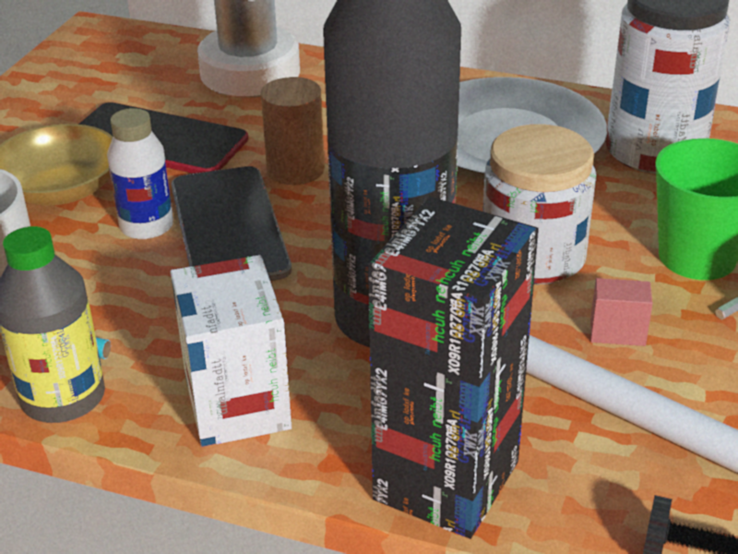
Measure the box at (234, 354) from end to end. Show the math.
True size: about 11.7 cm
Edge pixels: (219, 263), (249, 436)
Size in pixels = sqrt((249 - 219)^2 + (436 - 263)^2) = 176 px
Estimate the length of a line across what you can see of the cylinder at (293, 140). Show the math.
True size: about 9.1 cm
Edge pixels: (290, 76), (295, 183)
Size in pixels = sqrt((295 - 290)^2 + (183 - 76)^2) = 107 px
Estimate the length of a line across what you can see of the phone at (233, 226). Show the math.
True size: about 7.8 cm
Edge pixels: (183, 238), (275, 217)
Size in pixels = sqrt((275 - 183)^2 + (238 - 217)^2) = 94 px
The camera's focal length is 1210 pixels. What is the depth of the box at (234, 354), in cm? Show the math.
Distance = focal length * true size / size in pixels = 1210 * 11.7 / 176 = 80.4 cm
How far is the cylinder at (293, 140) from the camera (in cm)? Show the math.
Distance = focal length * true size / size in pixels = 1210 * 9.1 / 107 = 102.9 cm
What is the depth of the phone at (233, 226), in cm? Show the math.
Distance = focal length * true size / size in pixels = 1210 * 7.8 / 94 = 100.4 cm
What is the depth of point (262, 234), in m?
0.98
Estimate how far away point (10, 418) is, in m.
0.82
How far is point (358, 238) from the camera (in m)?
0.82
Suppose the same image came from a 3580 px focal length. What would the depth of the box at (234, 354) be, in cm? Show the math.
Distance = focal length * true size / size in pixels = 3580 * 11.7 / 176 = 238.0 cm
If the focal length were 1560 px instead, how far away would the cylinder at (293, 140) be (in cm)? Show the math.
Distance = focal length * true size / size in pixels = 1560 * 9.1 / 107 = 132.7 cm
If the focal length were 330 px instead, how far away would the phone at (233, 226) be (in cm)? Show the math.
Distance = focal length * true size / size in pixels = 330 * 7.8 / 94 = 27.4 cm
